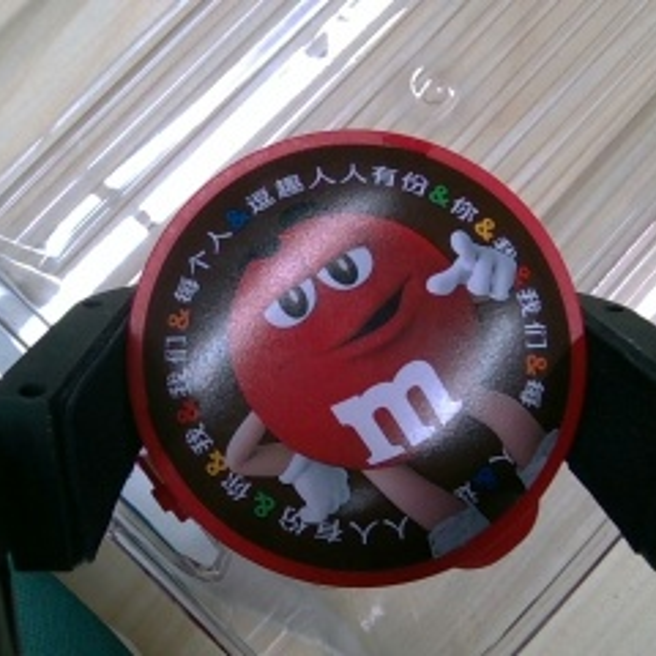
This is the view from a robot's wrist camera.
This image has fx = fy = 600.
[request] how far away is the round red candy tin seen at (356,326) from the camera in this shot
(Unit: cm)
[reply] 6.9 cm.
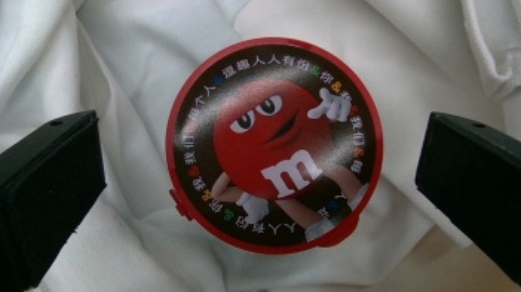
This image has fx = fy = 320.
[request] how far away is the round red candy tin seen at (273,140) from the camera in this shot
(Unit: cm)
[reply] 9.3 cm.
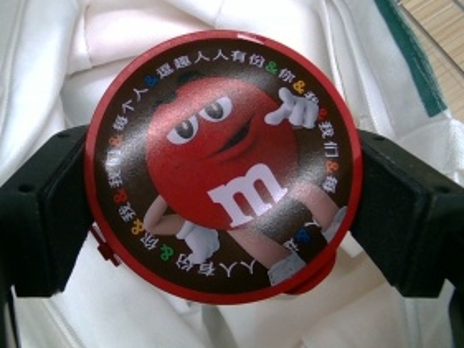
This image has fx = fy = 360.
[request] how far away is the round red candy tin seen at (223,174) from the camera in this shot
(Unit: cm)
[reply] 7.1 cm.
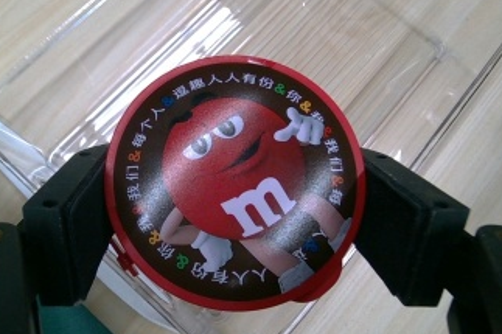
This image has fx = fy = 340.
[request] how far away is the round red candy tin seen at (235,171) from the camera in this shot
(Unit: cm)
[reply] 7.1 cm.
